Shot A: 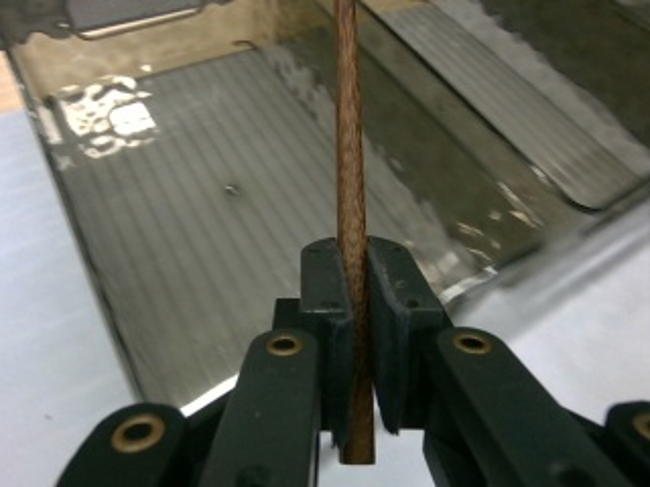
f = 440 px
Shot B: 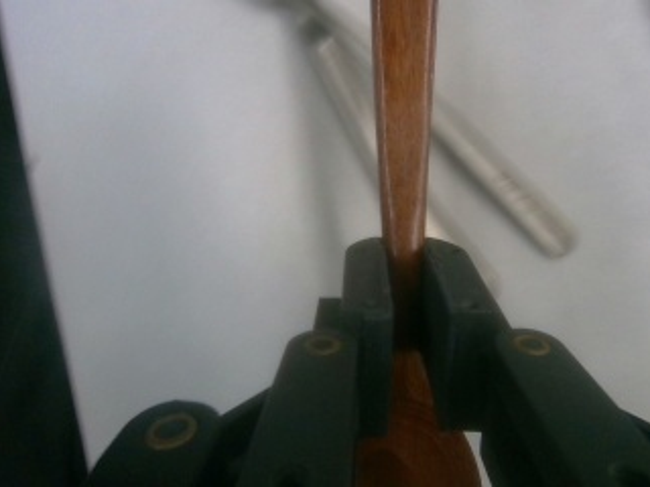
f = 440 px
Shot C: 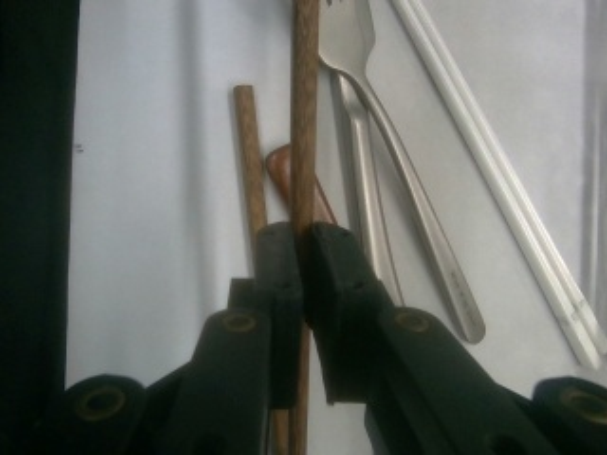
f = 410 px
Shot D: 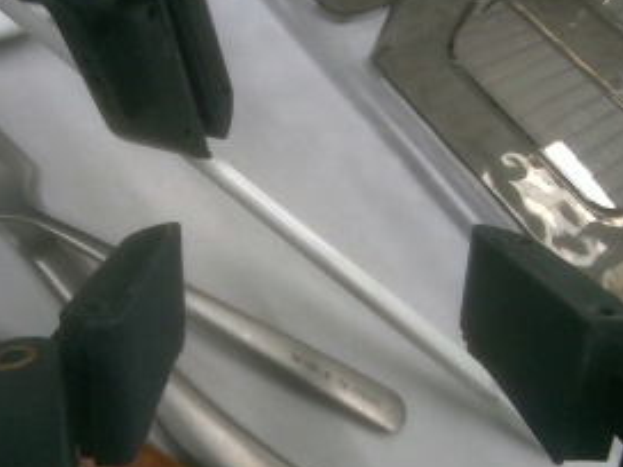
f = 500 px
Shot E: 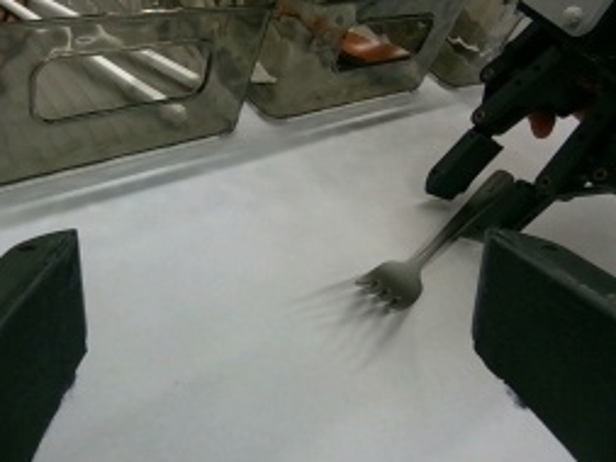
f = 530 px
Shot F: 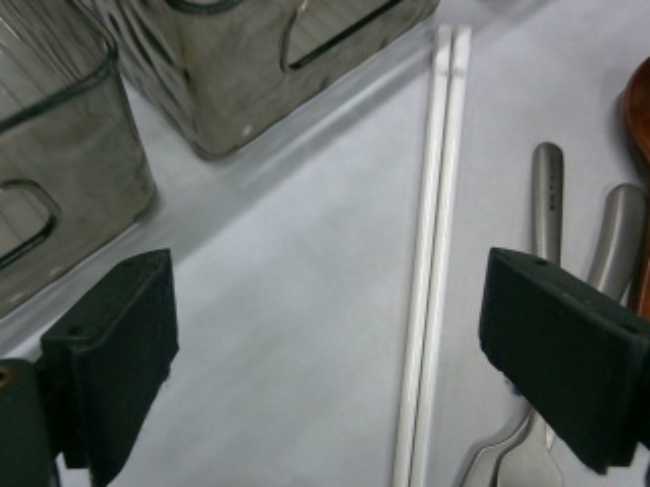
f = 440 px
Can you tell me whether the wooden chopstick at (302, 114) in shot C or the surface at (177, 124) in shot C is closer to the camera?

Pretty sure it's the wooden chopstick at (302, 114) in shot C.

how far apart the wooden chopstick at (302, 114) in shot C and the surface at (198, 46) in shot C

Close to 3 inches.

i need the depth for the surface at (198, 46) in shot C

Roughly 6 inches from the viewpoint.

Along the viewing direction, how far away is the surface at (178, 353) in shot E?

The surface at (178, 353) in shot E sits about 8 inches away.

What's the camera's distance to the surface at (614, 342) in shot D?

The surface at (614, 342) in shot D sits about 3 inches away.

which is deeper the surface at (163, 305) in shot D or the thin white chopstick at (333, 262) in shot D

The thin white chopstick at (333, 262) in shot D lies farther out.

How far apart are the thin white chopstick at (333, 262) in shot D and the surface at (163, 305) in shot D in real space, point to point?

Estimated: 4 inches.

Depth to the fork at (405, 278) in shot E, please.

Roughly 10 inches from the viewpoint.

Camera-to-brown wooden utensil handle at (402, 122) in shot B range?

I'd say 3 inches.

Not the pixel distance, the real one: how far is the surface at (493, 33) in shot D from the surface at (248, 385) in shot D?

Estimated: 6 inches.

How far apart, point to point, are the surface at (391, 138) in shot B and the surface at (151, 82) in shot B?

Around 4 inches, point to point.

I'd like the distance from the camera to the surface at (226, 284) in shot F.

About 6 inches from the camera.

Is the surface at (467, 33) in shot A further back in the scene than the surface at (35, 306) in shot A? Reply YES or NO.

YES

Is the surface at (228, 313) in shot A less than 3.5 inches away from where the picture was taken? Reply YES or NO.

NO

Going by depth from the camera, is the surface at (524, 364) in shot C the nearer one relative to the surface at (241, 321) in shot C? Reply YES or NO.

NO

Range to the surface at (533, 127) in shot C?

8 inches or so.

